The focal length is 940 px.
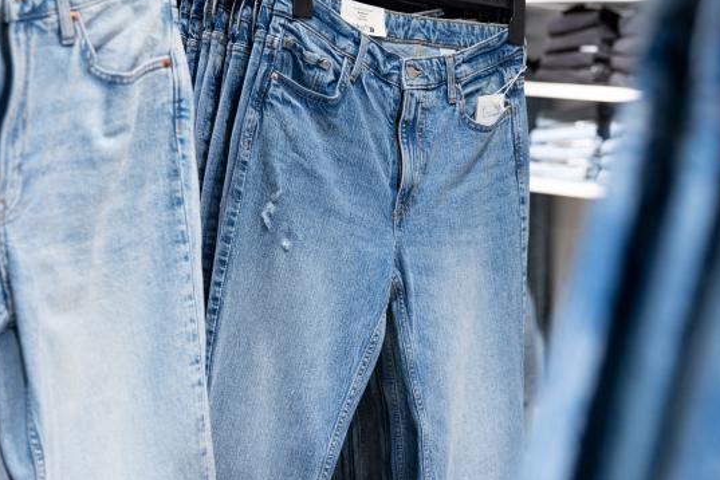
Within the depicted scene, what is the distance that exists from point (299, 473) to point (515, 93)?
61cm

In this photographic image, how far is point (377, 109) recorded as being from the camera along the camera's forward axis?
1.23 metres

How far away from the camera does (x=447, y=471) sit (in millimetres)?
1367

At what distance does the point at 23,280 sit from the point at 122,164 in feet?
0.52

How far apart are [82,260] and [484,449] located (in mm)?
678

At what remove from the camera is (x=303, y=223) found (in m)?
1.23

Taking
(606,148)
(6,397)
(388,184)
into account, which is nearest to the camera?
(6,397)

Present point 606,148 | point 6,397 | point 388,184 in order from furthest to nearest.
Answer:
point 606,148
point 388,184
point 6,397

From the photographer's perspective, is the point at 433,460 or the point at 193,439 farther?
the point at 433,460

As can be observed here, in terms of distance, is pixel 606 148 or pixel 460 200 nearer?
pixel 460 200

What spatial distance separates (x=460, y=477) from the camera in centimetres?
139

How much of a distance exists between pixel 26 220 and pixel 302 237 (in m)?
0.36

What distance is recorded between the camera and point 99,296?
106 cm

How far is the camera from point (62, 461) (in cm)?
105

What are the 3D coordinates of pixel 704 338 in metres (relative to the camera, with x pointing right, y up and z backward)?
(0.15, -0.04, -0.39)

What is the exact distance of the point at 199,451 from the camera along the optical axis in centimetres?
113

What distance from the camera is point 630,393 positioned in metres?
0.41

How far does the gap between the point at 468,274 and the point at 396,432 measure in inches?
9.9

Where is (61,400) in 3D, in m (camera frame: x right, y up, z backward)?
(-0.32, -0.17, -1.04)

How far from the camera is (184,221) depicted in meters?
1.09

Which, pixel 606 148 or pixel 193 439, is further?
pixel 606 148

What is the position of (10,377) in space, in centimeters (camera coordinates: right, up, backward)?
(-37, -15, -105)

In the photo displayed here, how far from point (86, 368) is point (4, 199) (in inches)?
8.2
